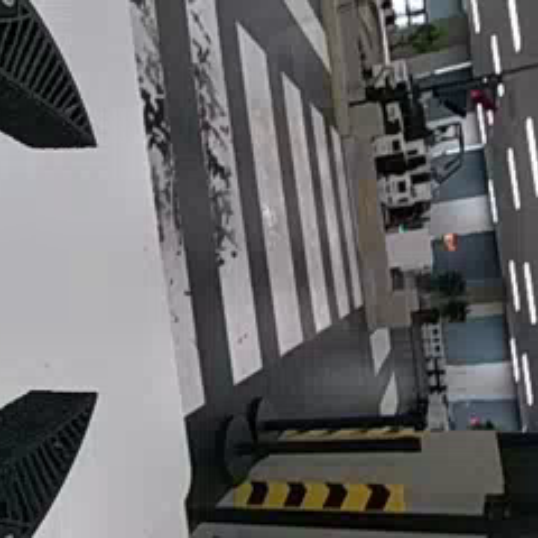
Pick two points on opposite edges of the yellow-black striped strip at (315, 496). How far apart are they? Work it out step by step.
Real size ~ 78.3 cm
Edge pixels: (236, 494), (404, 499)
Size in the image = sqrt((404 - 236)**2 + (499 - 494)**2) = 168 px
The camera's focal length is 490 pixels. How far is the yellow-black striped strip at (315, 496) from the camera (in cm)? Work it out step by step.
Depth = focal length * real size / size in the image = 490 * 78.3 / 168 = 228.4 cm
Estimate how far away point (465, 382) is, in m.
13.924
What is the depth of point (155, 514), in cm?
55.6
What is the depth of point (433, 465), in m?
2.372
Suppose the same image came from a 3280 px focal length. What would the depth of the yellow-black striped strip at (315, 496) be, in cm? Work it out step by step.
Depth = focal length * real size / size in the image = 3280 * 78.3 / 168 = 1528.7 cm
